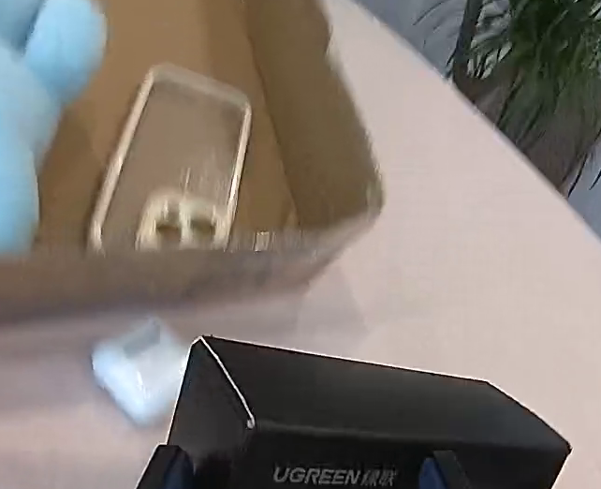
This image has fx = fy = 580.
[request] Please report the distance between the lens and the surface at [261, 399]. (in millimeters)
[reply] approximately 111 mm
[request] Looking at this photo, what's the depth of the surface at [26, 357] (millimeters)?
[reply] approximately 244 mm
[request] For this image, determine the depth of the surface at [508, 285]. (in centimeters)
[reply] approximately 43.9 cm
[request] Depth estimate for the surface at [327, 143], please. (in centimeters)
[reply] approximately 34.1 cm
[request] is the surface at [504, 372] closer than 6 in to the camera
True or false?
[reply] false
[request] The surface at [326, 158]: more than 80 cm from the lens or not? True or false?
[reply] false
